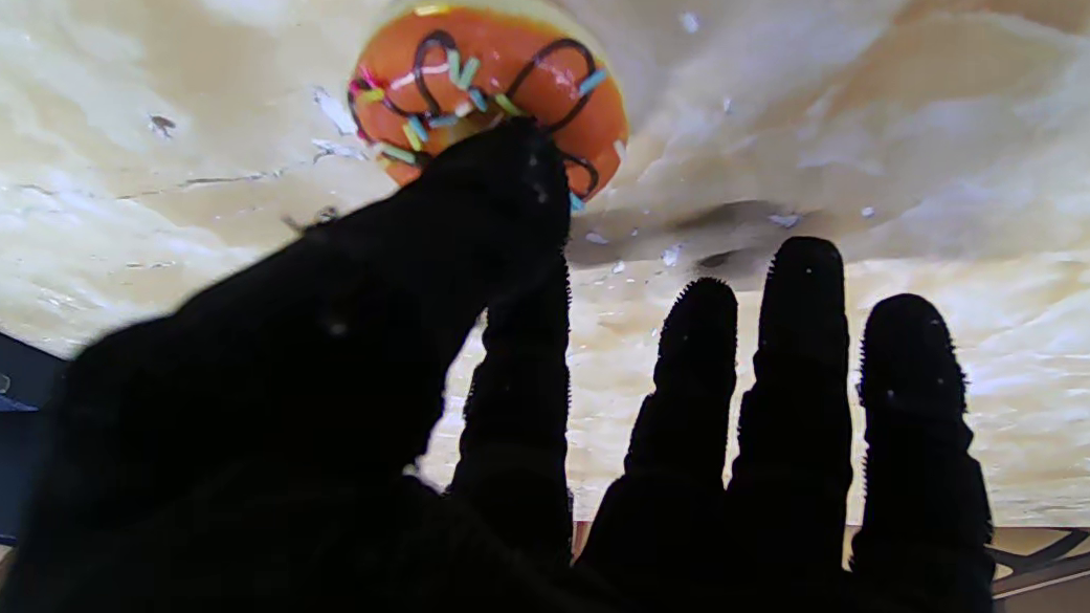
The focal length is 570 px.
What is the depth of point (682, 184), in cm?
13.3
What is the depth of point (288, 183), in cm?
14.4
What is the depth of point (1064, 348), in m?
0.184
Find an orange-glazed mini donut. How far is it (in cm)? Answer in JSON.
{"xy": [481, 56], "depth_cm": 9.5}
